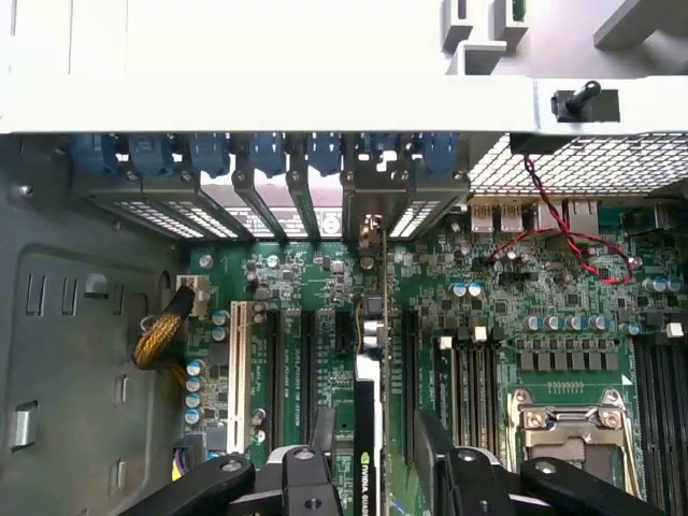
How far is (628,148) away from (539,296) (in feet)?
0.378

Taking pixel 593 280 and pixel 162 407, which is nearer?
pixel 162 407

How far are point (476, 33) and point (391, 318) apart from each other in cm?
20.8

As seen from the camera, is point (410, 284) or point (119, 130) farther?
point (410, 284)

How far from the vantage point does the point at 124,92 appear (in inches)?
4.65

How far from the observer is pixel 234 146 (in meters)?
0.157

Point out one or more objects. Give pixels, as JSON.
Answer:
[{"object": "gpu", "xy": [371, 355]}]

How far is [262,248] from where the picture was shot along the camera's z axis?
0.267m

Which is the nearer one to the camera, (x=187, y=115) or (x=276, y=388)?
(x=187, y=115)

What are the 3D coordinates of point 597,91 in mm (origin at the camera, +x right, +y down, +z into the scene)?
(67, -45, 111)

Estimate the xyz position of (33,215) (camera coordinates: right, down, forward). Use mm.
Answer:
(-104, -16, 141)

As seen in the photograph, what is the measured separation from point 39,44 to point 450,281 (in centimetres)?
33.7

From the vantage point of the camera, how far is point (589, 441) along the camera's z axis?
9.70 inches

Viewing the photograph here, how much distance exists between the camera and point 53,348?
5.95 inches

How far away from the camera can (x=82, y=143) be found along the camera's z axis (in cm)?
14.3

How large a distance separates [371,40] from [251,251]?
0.591 ft

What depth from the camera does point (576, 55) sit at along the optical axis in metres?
0.296

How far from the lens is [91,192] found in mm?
159
